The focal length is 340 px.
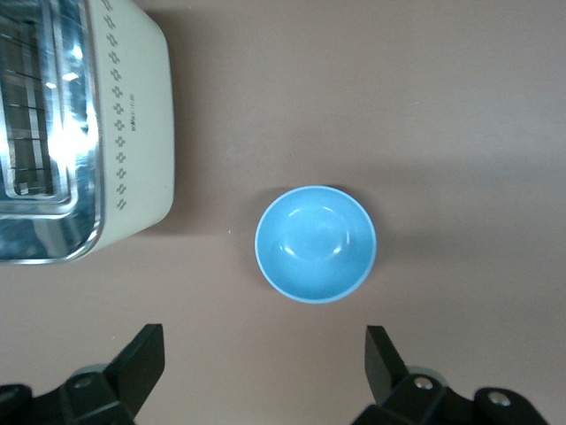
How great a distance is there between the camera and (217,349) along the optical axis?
0.469 meters

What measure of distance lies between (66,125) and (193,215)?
0.669ft

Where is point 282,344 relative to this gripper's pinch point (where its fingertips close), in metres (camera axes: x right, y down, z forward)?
(0.006, 0.112, 0.300)

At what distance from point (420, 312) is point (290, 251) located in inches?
7.49

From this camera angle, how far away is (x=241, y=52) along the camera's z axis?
0.404 meters

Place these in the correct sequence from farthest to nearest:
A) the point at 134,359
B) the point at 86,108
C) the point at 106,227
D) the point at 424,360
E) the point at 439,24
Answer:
the point at 424,360 > the point at 439,24 > the point at 106,227 > the point at 86,108 > the point at 134,359

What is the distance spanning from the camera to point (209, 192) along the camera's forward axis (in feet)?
1.426

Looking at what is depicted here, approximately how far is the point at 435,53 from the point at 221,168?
0.941 ft

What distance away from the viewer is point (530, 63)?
391 millimetres

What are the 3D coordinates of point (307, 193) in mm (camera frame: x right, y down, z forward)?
(25, -26, 398)

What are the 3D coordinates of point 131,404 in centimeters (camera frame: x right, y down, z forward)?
(-5.5, 6.7, 12.1)

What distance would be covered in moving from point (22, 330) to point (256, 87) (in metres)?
0.466

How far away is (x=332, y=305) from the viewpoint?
1.489 feet

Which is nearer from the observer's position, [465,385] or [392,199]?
[392,199]

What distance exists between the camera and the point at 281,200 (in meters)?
0.393

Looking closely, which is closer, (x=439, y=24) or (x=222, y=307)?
(x=439, y=24)

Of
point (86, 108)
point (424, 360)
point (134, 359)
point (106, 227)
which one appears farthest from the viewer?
point (424, 360)

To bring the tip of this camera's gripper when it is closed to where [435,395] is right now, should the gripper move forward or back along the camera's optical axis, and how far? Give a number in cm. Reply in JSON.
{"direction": "back", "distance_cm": 6.6}

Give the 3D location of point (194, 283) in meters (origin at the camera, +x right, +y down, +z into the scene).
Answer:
(-0.122, 0.090, 0.456)

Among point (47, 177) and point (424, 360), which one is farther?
point (424, 360)

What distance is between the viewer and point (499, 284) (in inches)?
17.12

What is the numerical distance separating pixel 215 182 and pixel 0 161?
215mm

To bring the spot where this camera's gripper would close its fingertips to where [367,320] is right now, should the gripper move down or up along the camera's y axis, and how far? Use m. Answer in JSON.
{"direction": "down", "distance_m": 0.075}

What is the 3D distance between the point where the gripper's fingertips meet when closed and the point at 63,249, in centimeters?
19.9

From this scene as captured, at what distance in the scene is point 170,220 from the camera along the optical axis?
0.443 m

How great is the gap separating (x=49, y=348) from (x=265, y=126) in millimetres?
435

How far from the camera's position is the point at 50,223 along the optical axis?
26.5 centimetres
